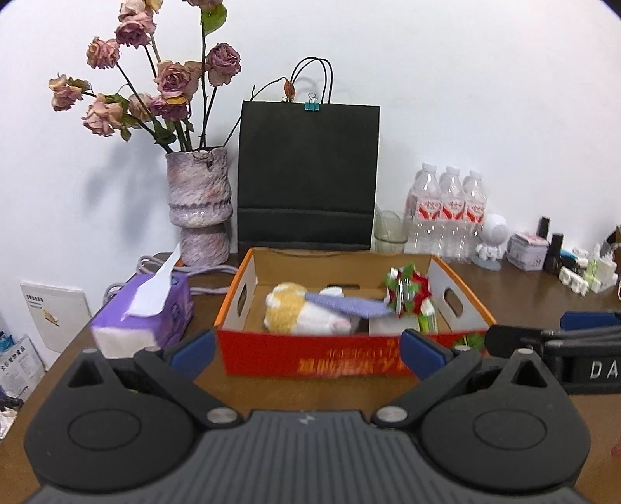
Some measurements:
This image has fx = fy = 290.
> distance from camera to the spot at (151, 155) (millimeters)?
It's about 586 millimeters away.
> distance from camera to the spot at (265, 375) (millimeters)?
It's about 313 millimeters away.
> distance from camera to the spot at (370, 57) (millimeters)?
It's about 508 millimeters away.
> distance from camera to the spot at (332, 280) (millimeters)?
It's about 514 millimeters away.
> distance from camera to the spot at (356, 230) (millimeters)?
It's about 540 millimeters away.
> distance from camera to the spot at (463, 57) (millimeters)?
It's about 491 millimeters away.
